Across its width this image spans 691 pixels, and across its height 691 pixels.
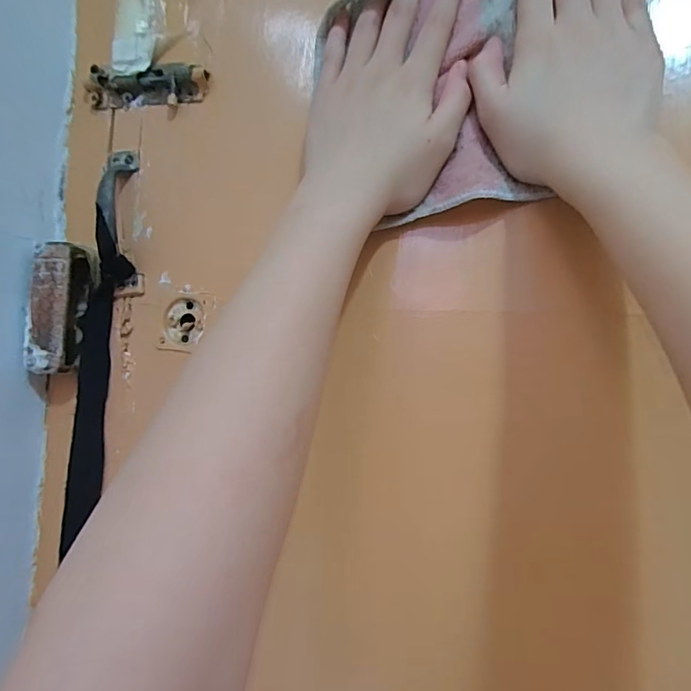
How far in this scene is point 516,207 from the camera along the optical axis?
10.01 inches

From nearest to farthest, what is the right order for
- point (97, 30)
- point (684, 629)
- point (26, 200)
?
point (684, 629)
point (26, 200)
point (97, 30)

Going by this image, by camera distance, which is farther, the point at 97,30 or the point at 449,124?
the point at 97,30

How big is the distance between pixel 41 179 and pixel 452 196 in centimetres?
27.1

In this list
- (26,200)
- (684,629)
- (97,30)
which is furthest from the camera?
(97,30)

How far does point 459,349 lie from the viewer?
0.273 meters

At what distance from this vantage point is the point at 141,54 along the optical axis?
1.038ft

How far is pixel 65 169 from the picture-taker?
0.331m

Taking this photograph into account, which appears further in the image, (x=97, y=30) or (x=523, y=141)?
(x=97, y=30)

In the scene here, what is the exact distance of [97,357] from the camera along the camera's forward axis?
31.4 centimetres

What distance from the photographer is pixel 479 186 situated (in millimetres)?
245

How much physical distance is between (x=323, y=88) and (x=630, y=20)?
163 millimetres

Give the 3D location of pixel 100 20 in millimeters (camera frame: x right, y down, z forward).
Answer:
(-181, -239, 345)

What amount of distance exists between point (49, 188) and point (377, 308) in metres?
0.241

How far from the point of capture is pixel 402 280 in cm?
27.5

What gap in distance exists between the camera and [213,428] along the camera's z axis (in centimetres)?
14.8

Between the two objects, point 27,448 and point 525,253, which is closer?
point 525,253

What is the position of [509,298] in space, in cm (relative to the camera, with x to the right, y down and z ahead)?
(9.2, -2.6, 26.2)

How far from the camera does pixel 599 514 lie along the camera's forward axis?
244 millimetres

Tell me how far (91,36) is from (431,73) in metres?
0.256

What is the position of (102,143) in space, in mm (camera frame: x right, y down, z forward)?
(-170, -141, 326)

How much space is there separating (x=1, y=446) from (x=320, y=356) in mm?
252

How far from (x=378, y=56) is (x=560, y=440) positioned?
0.786ft
